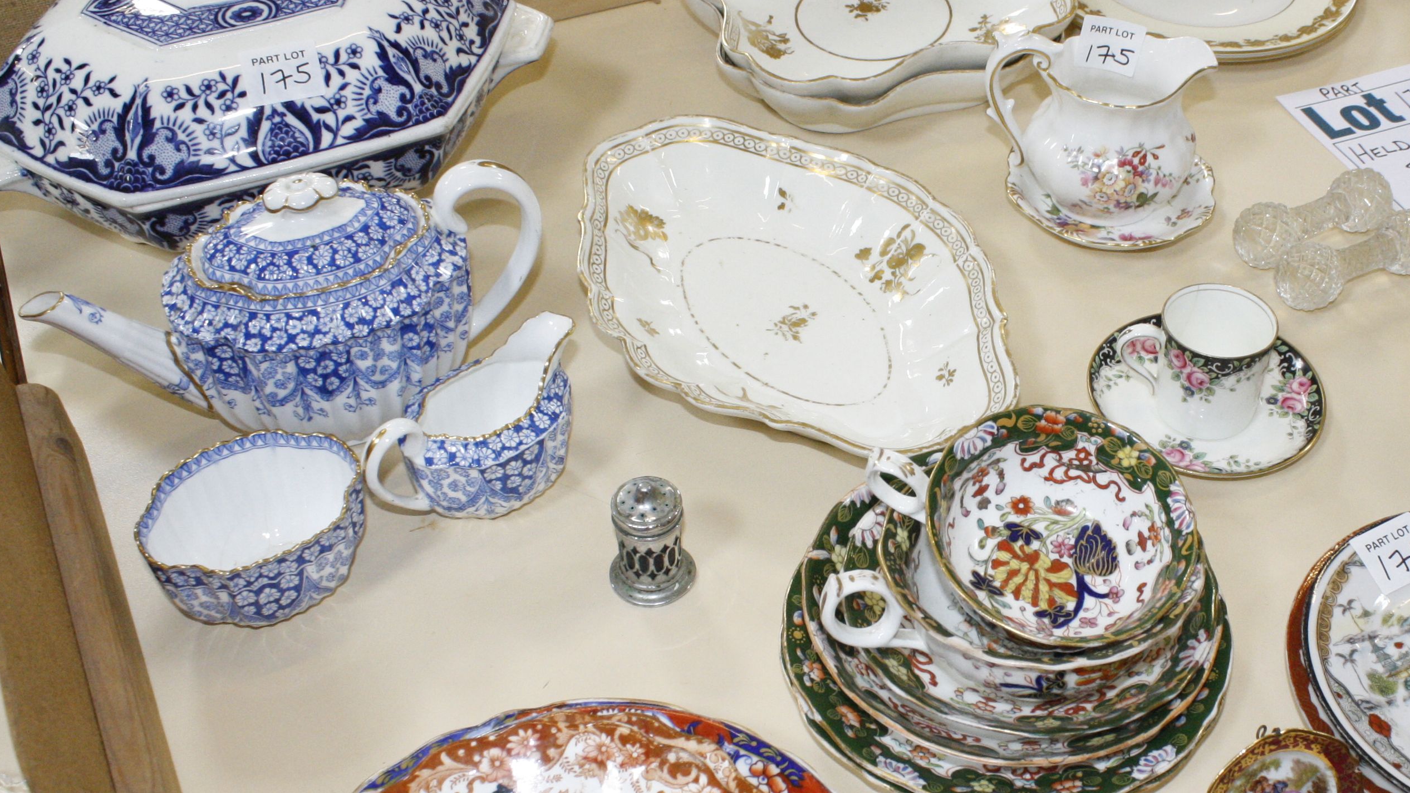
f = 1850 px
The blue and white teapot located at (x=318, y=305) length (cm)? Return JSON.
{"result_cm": 23.2}
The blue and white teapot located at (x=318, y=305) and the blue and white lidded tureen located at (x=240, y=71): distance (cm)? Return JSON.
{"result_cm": 14.2}
